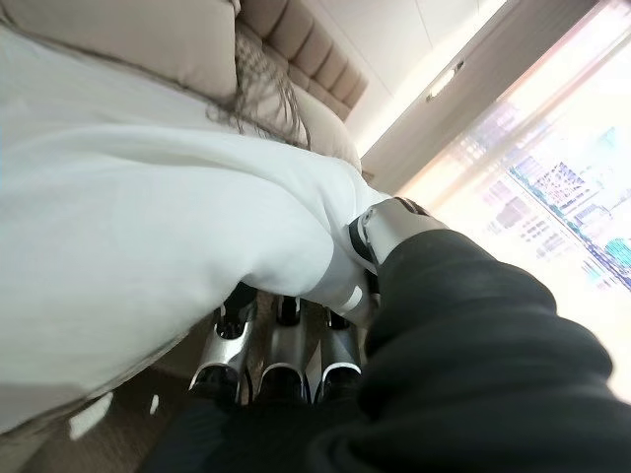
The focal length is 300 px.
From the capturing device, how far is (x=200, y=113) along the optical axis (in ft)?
3.008

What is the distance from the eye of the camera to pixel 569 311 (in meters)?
1.847

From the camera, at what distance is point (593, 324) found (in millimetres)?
1775

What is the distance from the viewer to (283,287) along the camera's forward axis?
106 millimetres

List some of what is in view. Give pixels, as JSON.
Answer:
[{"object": "white cloth", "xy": [127, 227]}]

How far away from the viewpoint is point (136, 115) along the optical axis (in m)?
0.679

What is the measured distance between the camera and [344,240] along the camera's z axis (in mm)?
115

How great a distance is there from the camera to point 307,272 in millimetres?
108
